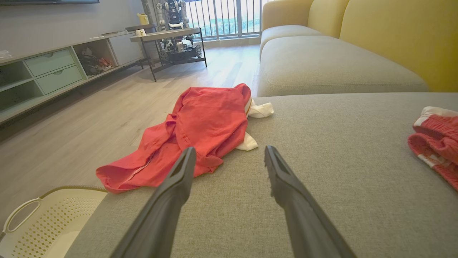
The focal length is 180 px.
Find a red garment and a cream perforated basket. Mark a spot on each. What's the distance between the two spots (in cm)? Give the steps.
Red garment: pixel (205, 123), depth ≈ 28.0 cm
Cream perforated basket: pixel (42, 237), depth ≈ 54.0 cm
Offset in the image plane ≈ 69.8 cm
Depth offset = 54.0 − 28.0 = 26.0 cm
Straight-line distance = √(offset in the image plane² + depth offset²) = √(69.8² + 26.0²) = 74.5 cm
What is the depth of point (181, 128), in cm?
28.2
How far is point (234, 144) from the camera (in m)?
0.271
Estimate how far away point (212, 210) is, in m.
0.205
